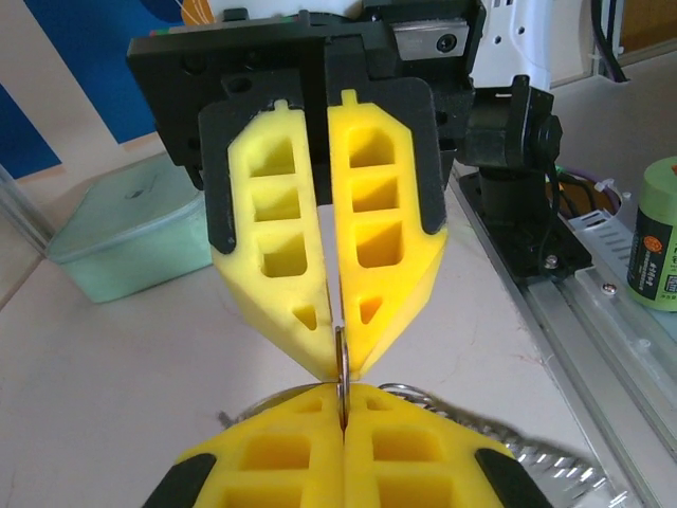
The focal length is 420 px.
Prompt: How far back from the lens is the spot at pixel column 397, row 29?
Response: 12.2 cm

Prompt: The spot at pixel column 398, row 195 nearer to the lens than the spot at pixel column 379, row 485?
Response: nope

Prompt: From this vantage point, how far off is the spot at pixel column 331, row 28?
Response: 11.2 cm

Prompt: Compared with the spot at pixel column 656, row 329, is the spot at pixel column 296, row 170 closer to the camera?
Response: yep

